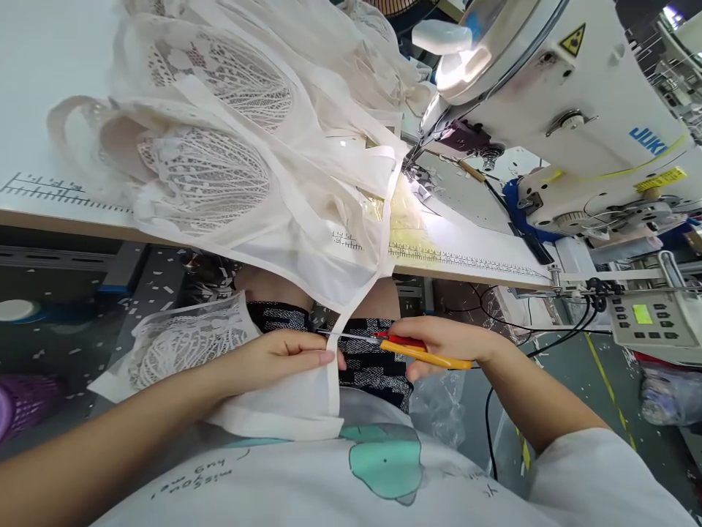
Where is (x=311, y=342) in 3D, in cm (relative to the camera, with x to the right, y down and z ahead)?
(-3.6, 9.9, 23.1)

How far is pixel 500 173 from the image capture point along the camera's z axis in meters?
0.463

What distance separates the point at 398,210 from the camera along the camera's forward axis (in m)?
0.310

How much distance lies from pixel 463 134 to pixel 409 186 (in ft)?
0.366

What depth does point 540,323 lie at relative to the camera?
0.897 meters

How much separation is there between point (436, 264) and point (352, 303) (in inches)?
5.43

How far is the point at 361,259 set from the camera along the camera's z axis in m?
0.262

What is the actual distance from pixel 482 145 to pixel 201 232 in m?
0.302

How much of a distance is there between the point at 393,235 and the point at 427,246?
0.055m

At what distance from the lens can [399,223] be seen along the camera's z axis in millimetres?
304

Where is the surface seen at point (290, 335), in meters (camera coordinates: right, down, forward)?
(-0.054, 0.089, 0.229)

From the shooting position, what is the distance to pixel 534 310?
2.959 ft

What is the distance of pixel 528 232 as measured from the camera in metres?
0.391

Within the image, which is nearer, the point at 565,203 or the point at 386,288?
the point at 565,203

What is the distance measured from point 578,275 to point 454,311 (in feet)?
2.045

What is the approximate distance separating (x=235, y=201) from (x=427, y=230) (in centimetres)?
22.9

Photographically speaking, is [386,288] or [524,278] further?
[386,288]

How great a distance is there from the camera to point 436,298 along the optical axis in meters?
1.064

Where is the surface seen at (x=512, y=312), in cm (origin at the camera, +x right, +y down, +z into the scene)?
(66.7, 27.0, 85.9)

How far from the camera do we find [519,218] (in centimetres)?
39.5
